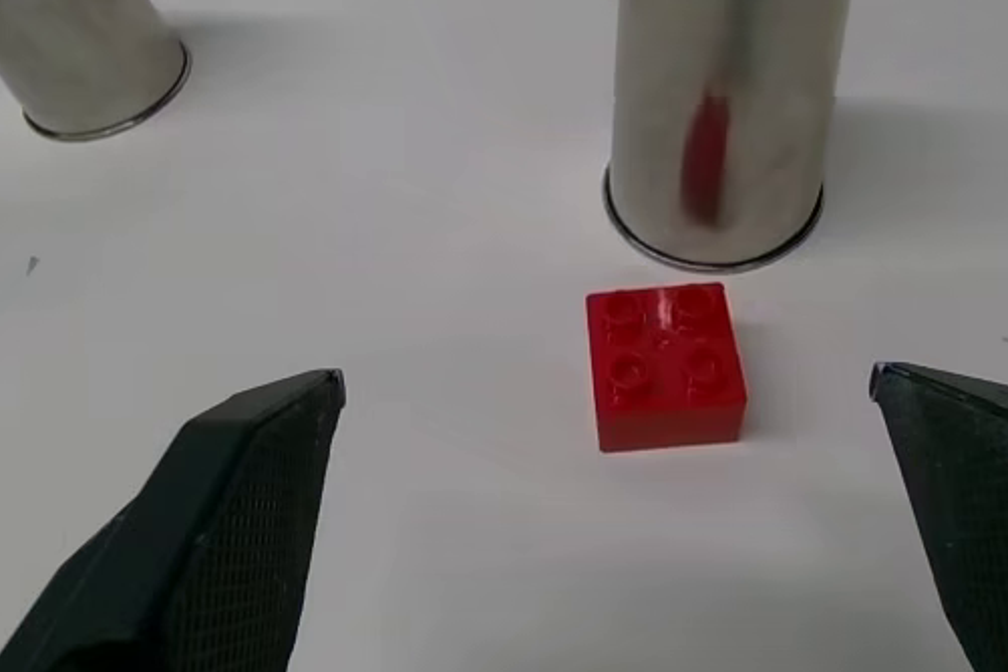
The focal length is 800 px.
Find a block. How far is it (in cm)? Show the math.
Location: (664, 369)
Edge pixels: (660, 286), (674, 444)
Span in the image = sqrt((674 - 660)^2 + (444 - 286)^2) = 159 px
Real span ≈ 3.5 cm
Depth = focal length * real span / span in the image = 800 * 3.5 / 159 = 17.6 cm
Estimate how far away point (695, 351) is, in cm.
16.8
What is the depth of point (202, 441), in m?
0.07
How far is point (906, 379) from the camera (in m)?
0.10
